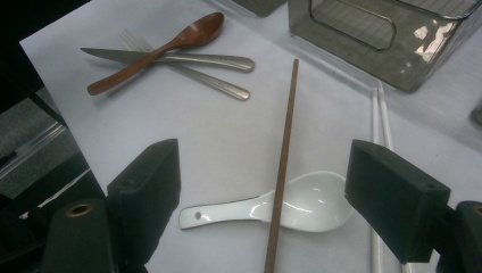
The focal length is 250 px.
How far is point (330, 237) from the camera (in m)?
0.179
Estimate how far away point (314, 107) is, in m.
0.233
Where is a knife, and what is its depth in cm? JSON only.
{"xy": [241, 64], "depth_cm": 27.3}
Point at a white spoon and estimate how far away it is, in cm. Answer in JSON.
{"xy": [316, 211], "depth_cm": 17.8}
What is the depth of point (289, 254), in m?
0.178
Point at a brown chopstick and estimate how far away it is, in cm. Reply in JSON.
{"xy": [287, 137], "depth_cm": 22.1}
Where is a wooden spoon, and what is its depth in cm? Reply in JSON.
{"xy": [199, 33], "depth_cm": 29.7}
